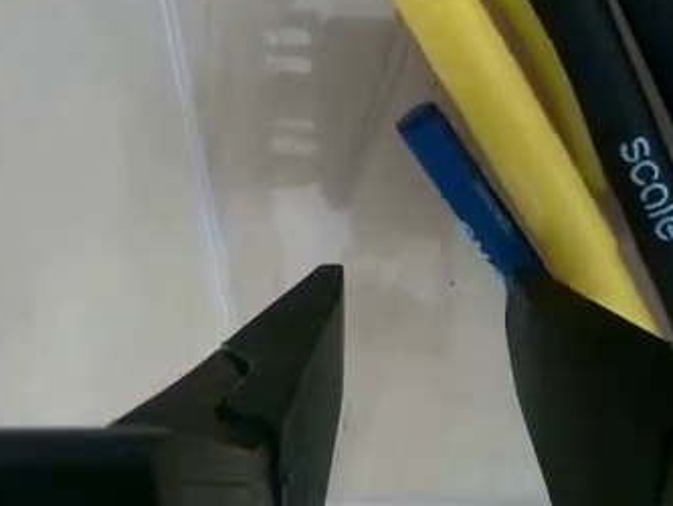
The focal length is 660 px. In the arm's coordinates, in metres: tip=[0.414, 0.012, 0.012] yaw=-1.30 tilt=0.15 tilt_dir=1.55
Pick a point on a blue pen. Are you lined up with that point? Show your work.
Blue pen: pixel (461, 199)
Spot straight below the gripper: (438, 251)
Offset right in the image ≈ 0.004 m
Offset up in the image ≈ 0.015 m
Image right, in the arm's axes = (cos(yaw), sin(yaw)) = (cos(-1.30), sin(-1.30)) = (0.267, -0.964)
Image up, in the arm's axes = (-sin(yaw), cos(yaw)) = (0.964, 0.267)
Move = offset right × image right + offset up × image up = 0.004 × (0.267, -0.964) + 0.015 × (0.964, 0.267) = (0.016, 0.000) m
New position = tip + move = (0.414, 0.012) + (0.016, 0.000) = (0.430, 0.012) m
Distance to move = √(0.016² + 0.000²) = 0.016 m
Lined up (within 0.02 m)? 0.016 < 0.02, so yes
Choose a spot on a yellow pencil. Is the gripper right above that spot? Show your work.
Yellow pencil: pixel (508, 114)
Spot straight below the gripper: (438, 251)
Offset right in the image ≈ 0.010 m
Offset up in the image ≈ 0.030 m
Image right, in the arm's axes = (cos(yaw), sin(yaw)) = (cos(-1.30), sin(-1.30)) = (0.267, -0.964)
Image up, in the arm's axes = (-sin(yaw), cos(yaw)) = (0.964, 0.267)
Move = offset right × image right + offset up × image up = 0.010 × (0.267, -0.964) + 0.030 × (0.964, 0.267) = (0.032, -0.002) m
New position = tip + move = (0.414, 0.012) + (0.032, -0.002) = (0.446, 0.010) m
Distance to move = √(0.032² + (-0.002)²) = 0.032 m
Lined up (within 0.02 m)? 0.032 ≥ 0.02, so no
